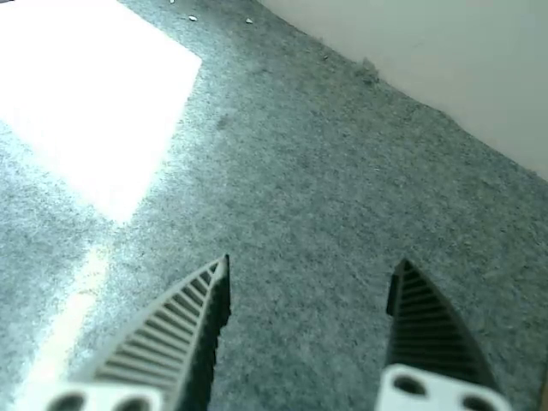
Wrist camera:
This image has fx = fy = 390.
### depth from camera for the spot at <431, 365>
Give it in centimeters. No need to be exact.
Approximately 8 centimeters.

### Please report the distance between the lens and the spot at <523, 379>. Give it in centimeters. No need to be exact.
The spot at <523, 379> sits about 23 centimeters away.

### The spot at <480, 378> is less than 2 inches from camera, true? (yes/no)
No

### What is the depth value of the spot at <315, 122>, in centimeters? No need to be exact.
Roughly 27 centimeters.

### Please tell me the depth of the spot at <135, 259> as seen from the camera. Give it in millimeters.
Depth: 200 millimeters.

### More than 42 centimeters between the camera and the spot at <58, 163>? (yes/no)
No

